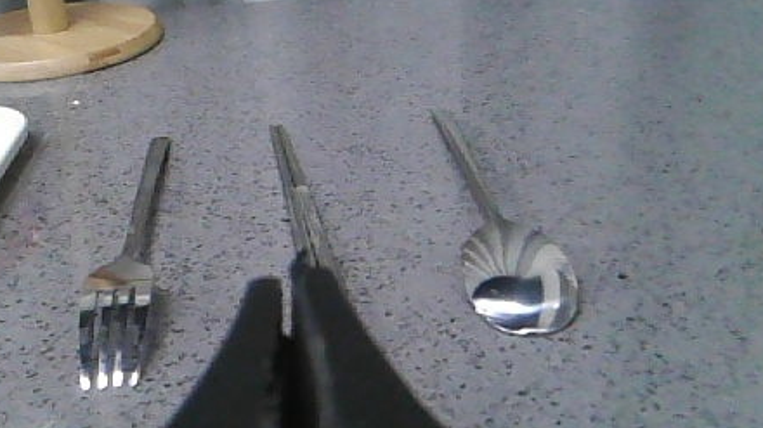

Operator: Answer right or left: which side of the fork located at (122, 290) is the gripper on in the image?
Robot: right
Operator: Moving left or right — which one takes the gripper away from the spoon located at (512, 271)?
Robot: left
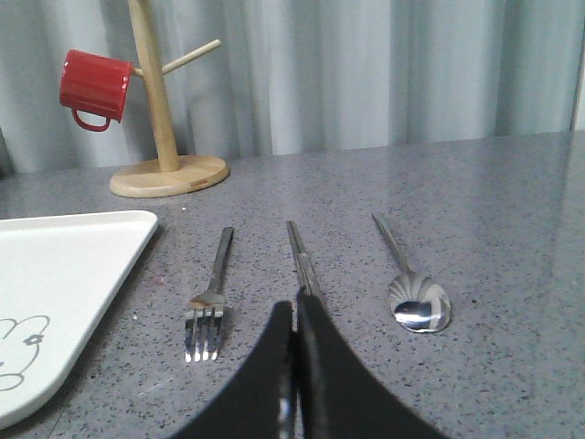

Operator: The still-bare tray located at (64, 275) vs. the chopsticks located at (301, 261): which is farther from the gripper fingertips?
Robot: still-bare tray
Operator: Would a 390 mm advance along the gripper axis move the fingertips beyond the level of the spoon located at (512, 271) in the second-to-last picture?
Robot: Yes
